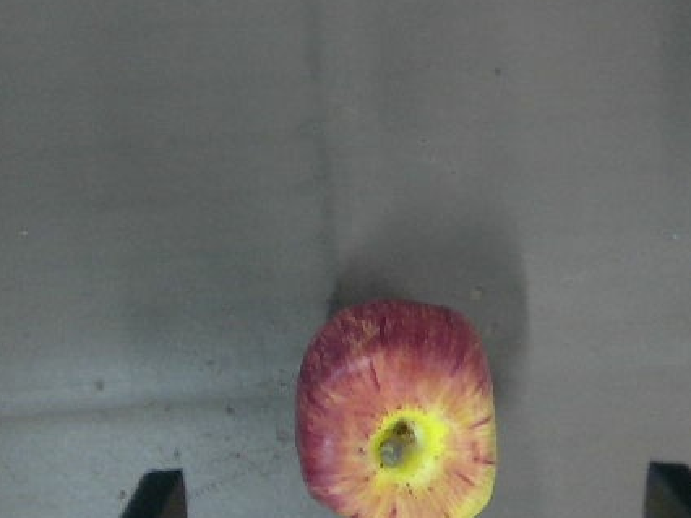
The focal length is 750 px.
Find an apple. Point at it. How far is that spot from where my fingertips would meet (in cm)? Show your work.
Where the fingertips would meet: at (411, 486), depth ≈ 16.0 cm
Apple: at (396, 416), depth ≈ 21.7 cm
Forward = object depth - fingertip depth = 21.7 - 16.0 = 5.7 cm
Right of the fingertips ≈ 0.0 cm
Down from the fingertips ≈ 0.0 cm
Straight-line distance = √(forward² + right² + down²) = √(5.7² + 0.0² + 0.0²) = 5.7 cm
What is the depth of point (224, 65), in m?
0.258
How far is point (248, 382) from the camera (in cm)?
27.3
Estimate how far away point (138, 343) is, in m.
0.270
